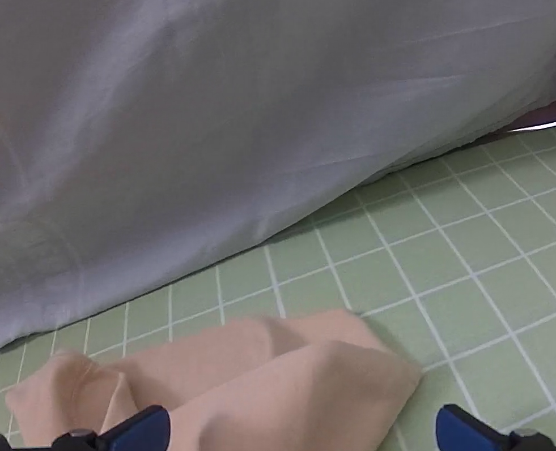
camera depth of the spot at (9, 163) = 0.228 m
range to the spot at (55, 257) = 0.289 m
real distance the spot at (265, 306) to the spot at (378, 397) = 0.109 m
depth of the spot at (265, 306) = 0.261 m
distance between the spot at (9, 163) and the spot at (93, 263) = 0.106 m
